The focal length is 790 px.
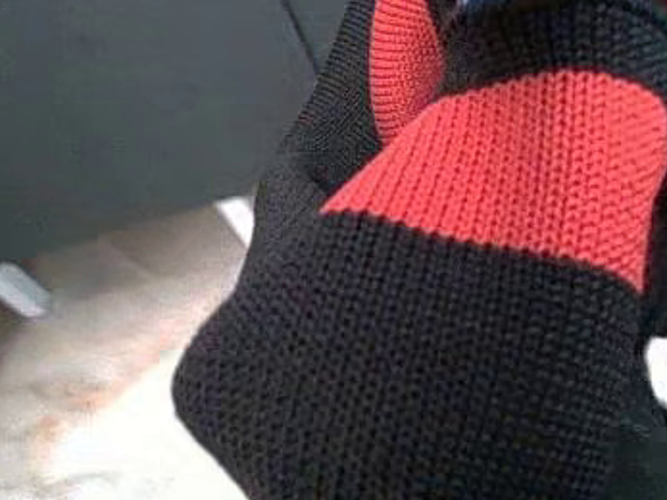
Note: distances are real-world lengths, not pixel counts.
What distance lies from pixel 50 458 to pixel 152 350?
0.645 ft

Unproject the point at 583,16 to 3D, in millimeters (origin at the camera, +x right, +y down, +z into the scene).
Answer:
(20, -18, 61)

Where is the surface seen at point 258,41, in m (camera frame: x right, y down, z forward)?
(-0.071, -0.200, 0.781)

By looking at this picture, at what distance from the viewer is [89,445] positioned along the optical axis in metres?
1.062

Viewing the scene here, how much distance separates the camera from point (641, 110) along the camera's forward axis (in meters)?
0.061

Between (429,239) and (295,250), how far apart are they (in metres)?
0.011

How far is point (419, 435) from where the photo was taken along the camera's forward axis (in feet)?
0.173

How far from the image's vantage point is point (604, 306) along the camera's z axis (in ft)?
0.187

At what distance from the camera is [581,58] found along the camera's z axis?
6.1 centimetres

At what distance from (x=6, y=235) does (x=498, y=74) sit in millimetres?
1000

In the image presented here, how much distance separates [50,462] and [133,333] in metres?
0.210

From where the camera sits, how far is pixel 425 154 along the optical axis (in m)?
0.063

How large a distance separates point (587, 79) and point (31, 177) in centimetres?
92.5

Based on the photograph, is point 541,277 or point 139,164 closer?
point 541,277

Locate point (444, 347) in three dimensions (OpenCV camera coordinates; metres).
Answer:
(0.008, 0.007, 0.055)

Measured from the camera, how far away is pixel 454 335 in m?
0.055

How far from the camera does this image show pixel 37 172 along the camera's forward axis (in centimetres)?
90.8

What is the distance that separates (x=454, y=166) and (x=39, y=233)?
0.984 m

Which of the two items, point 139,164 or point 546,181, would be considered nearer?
point 546,181

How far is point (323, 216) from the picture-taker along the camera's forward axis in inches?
2.44

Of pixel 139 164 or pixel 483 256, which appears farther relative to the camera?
pixel 139 164
